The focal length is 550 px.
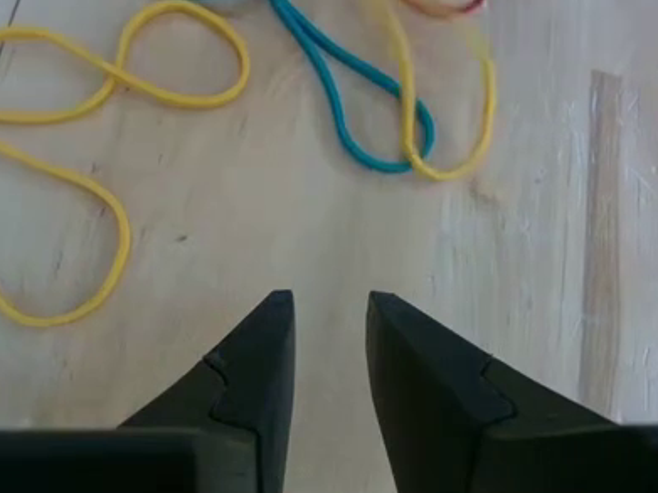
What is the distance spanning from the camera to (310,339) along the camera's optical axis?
13.9 cm

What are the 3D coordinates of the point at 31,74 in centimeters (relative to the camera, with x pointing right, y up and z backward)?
(-7.7, 4.4, -13.4)

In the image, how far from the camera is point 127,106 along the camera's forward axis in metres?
0.14

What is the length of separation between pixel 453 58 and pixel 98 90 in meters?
0.10

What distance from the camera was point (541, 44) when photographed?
170 mm

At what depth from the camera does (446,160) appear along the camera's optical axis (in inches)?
6.16

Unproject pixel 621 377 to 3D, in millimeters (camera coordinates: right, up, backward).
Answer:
(80, -36, -157)

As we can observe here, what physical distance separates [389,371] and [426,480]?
0.02m

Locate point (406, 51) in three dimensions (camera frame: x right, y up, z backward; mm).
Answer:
(22, 57, -159)

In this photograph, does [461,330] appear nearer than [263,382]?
No

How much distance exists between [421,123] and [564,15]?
0.06 meters

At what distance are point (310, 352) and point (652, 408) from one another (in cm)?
9.6

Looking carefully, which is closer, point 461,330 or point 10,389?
point 10,389

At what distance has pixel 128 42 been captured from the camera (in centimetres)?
14.0

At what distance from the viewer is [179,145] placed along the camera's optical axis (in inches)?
5.50

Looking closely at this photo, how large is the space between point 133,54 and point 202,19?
0.02 meters

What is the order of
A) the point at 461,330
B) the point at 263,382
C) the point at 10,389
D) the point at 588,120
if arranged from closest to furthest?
1. the point at 263,382
2. the point at 10,389
3. the point at 461,330
4. the point at 588,120

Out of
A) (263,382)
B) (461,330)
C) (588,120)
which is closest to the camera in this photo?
(263,382)

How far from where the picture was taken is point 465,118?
0.525 feet

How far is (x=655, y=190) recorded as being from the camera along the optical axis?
17.0 centimetres

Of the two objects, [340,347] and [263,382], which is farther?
[340,347]

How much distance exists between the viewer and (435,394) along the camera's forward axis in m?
0.08

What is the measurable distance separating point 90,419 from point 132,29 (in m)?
0.10
